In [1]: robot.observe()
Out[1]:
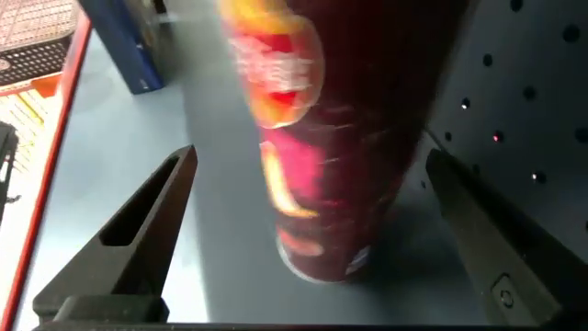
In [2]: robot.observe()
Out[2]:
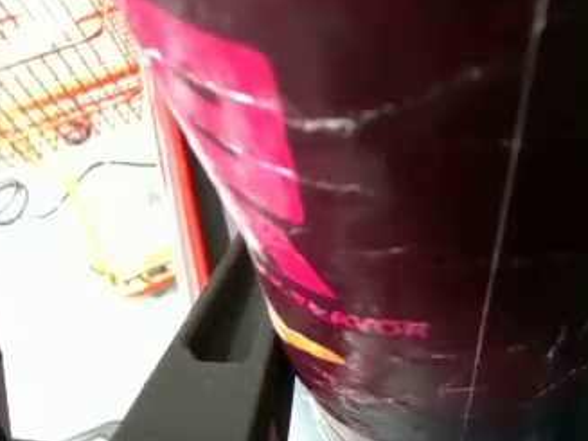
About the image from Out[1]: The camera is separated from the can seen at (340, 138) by 8.6 cm.
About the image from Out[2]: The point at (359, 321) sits 6.6 cm from the camera.
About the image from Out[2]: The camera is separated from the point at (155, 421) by 8.1 cm.
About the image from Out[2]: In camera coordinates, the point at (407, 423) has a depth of 9.0 cm.
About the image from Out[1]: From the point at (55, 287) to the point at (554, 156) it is 16.7 cm.
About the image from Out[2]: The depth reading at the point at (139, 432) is 8.0 cm.
